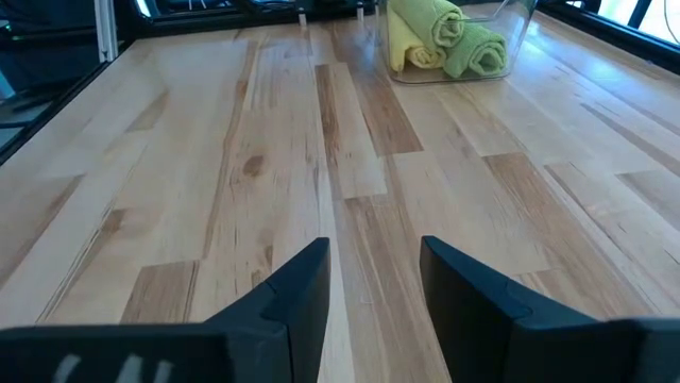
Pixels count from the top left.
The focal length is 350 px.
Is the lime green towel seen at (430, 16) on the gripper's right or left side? right
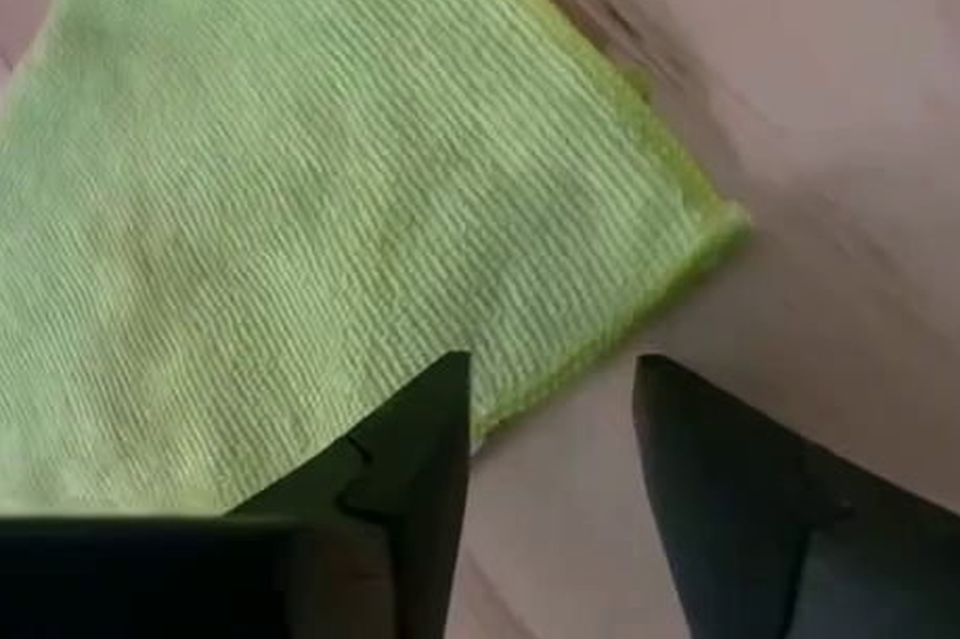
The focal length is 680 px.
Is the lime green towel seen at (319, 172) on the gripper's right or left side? left
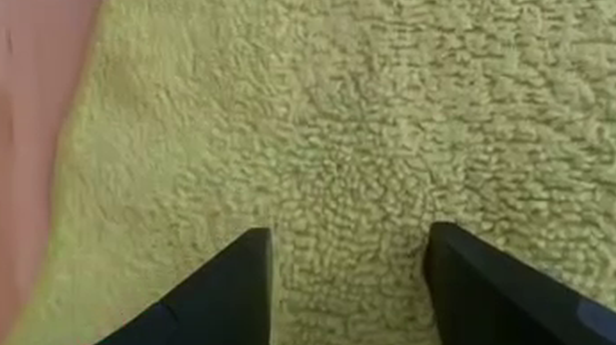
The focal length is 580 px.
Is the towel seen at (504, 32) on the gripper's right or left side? right
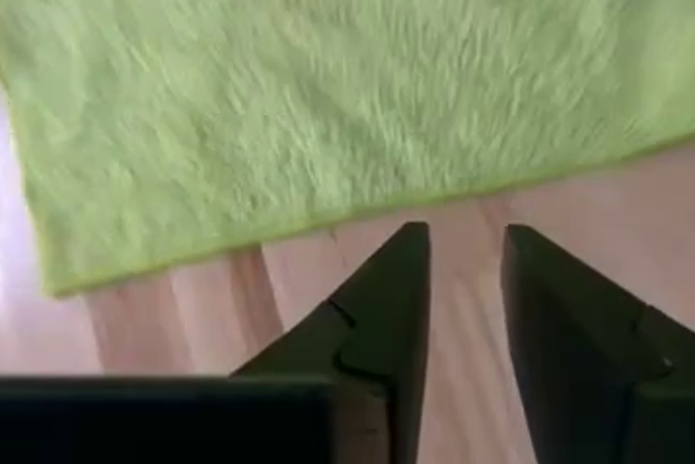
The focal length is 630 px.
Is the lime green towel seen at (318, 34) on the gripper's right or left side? left
